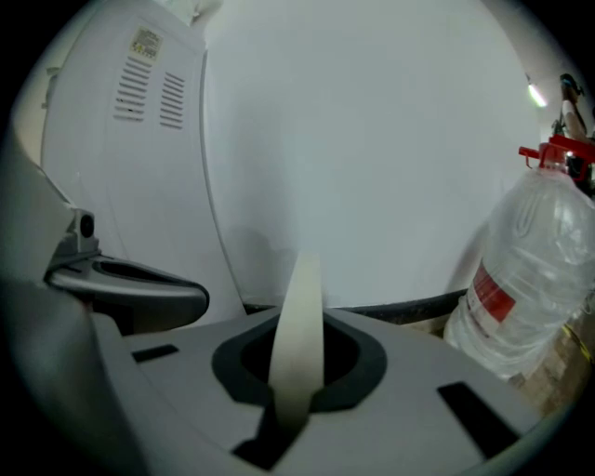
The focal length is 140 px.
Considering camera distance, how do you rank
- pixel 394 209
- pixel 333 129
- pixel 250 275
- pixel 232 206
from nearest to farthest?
1. pixel 333 129
2. pixel 394 209
3. pixel 232 206
4. pixel 250 275

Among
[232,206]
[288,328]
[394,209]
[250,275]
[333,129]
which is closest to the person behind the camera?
[288,328]

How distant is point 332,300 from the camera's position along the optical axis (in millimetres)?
348

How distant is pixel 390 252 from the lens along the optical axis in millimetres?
277

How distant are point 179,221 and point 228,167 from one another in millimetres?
144

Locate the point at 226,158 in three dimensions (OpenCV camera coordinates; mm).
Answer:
(-153, -163, 247)

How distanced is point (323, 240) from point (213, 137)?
0.325 m

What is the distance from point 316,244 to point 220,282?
0.830ft

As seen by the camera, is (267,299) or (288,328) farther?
(267,299)

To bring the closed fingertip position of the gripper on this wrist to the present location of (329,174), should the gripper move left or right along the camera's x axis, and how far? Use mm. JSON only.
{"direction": "right", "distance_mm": 60}

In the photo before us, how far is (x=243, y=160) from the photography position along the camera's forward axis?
0.246 metres

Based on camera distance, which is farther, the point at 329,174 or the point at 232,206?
the point at 232,206

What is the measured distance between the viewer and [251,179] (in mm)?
259

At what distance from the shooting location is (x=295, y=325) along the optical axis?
66 millimetres

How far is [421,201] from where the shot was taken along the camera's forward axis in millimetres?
228

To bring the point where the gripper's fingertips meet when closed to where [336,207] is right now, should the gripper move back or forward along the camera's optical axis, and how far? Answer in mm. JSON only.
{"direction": "forward", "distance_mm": 154}

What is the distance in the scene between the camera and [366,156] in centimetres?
21.8

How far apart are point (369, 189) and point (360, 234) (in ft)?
0.301

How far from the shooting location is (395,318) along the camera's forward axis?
1.101 feet

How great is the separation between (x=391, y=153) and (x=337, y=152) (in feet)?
0.340

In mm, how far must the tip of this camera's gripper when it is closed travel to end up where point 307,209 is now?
196

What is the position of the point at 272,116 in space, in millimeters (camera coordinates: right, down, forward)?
(-51, -224, 210)

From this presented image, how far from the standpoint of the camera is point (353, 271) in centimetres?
30.6

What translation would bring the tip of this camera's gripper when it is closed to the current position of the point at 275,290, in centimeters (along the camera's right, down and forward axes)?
(-6.0, 9.0, 25.2)

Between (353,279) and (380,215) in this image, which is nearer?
(380,215)

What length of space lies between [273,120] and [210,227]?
257 mm

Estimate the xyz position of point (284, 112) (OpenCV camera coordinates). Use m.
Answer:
(-0.028, -0.227, 0.205)
